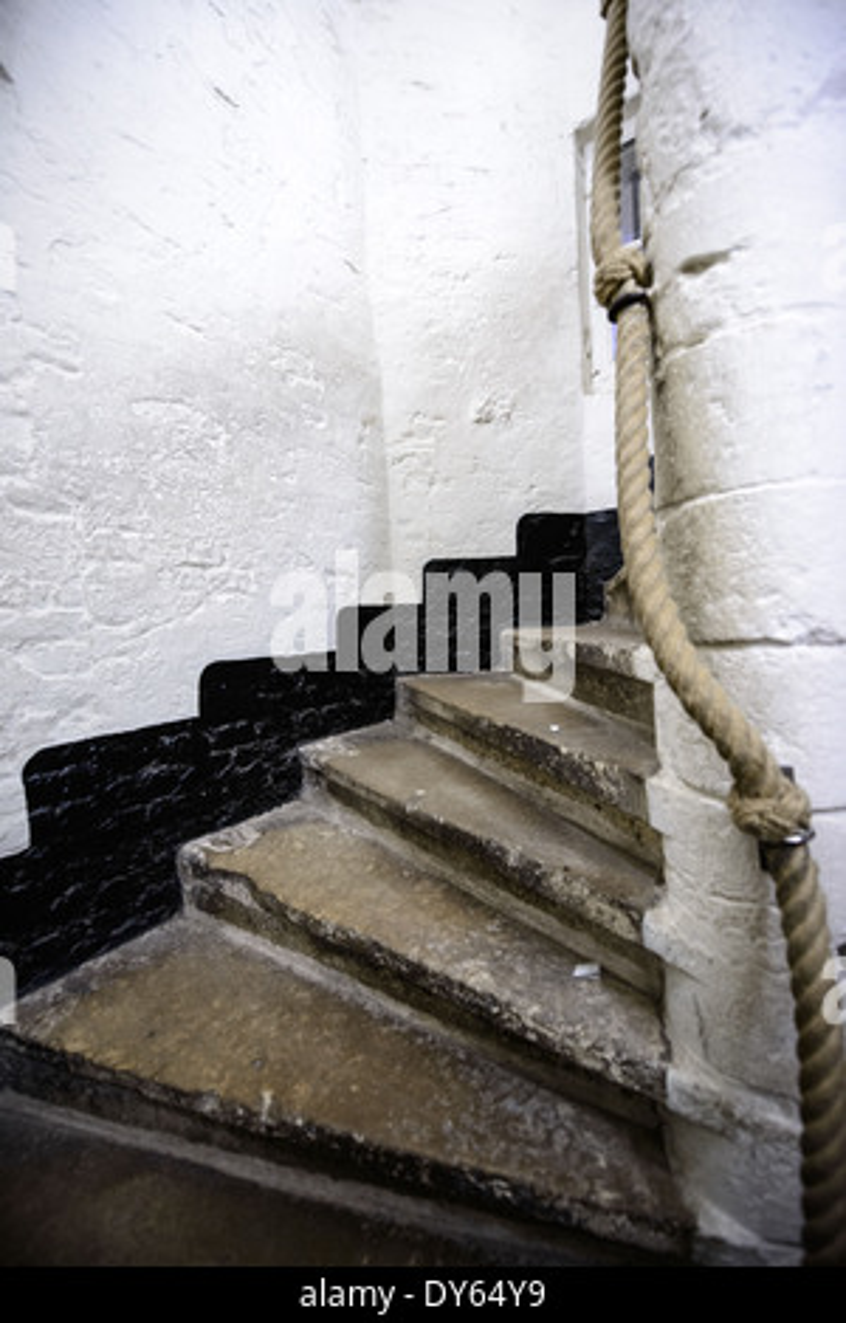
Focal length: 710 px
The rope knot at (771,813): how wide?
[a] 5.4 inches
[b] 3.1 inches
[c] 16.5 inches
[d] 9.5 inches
[b]
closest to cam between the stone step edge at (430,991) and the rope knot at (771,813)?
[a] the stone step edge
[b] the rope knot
[b]
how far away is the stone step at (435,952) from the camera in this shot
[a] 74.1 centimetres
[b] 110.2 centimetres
[b]
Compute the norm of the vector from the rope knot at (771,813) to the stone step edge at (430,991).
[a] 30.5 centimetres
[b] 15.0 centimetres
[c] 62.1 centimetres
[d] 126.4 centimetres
[c]
